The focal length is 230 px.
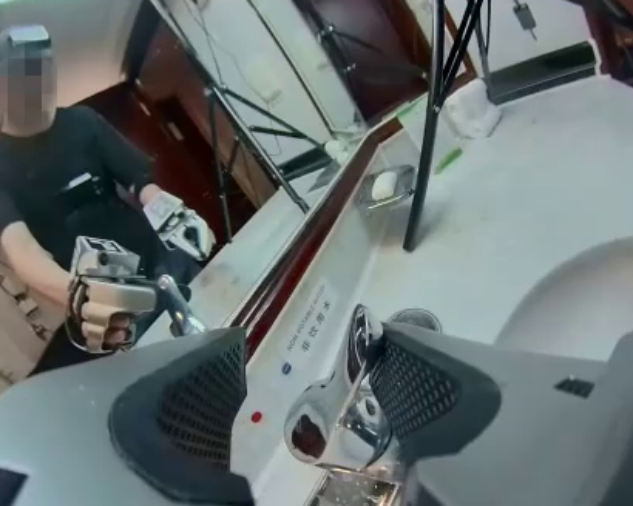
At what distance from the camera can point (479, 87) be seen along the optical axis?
0.402 meters

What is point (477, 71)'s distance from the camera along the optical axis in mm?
402

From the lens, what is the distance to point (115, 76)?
0.936 meters

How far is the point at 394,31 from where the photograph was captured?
47.6cm

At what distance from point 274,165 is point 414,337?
0.413 meters

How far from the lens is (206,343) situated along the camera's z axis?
0.094 metres

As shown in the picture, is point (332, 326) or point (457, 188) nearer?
point (332, 326)

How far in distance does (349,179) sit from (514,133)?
1.293 ft

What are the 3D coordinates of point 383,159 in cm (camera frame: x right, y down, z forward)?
(14.2, -19.0, 44.7)

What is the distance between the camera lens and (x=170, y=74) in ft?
3.413

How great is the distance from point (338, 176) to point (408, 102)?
29.2 cm

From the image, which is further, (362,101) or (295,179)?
(295,179)

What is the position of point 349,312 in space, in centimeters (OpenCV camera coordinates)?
(4.3, 7.8, 30.5)

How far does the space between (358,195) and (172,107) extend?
1.752 meters

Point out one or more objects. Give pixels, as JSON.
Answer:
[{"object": "lever", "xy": [341, 420]}]

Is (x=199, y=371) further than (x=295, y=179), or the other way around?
(x=295, y=179)

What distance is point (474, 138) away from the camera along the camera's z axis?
17.24 inches

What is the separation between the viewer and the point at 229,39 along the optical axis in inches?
22.95
